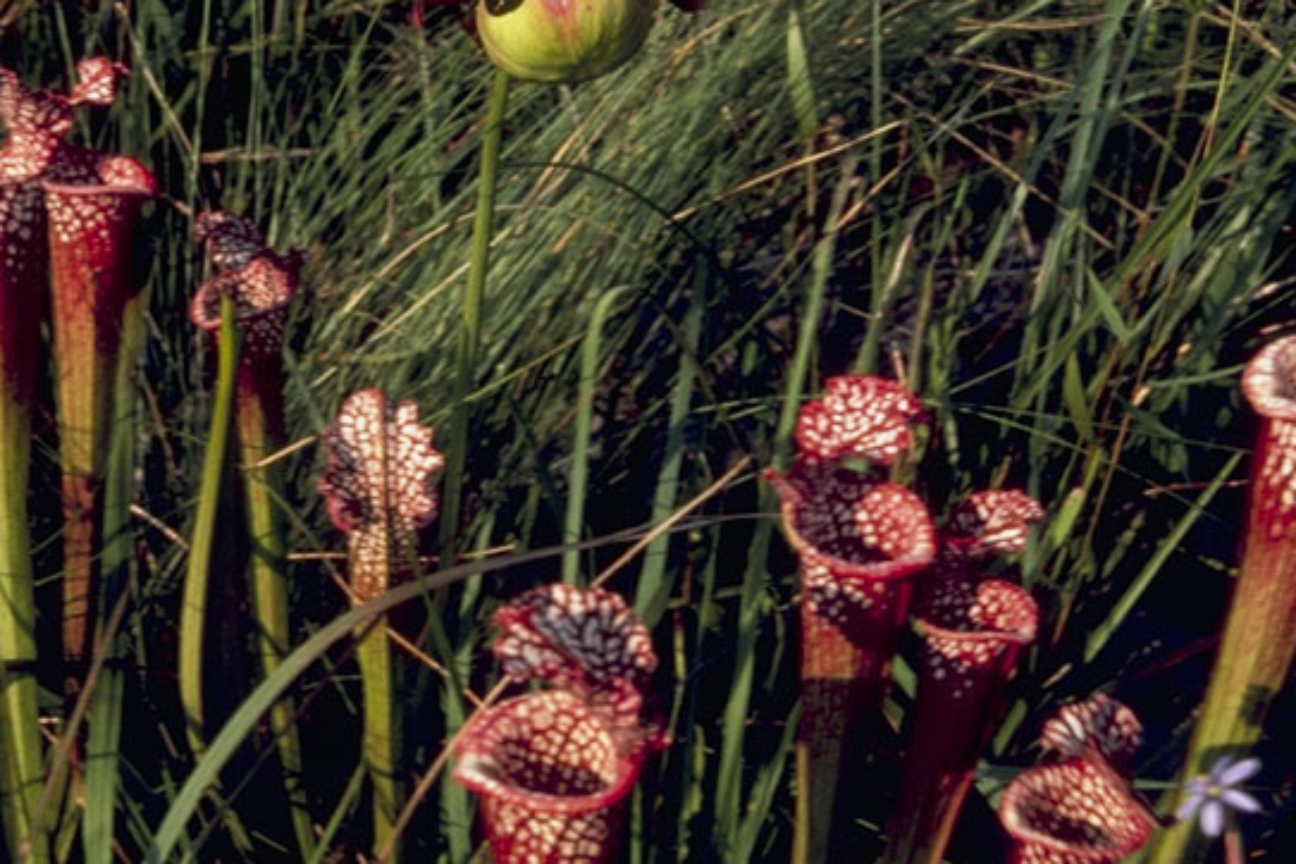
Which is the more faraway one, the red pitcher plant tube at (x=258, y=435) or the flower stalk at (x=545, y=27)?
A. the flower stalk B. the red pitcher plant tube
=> B
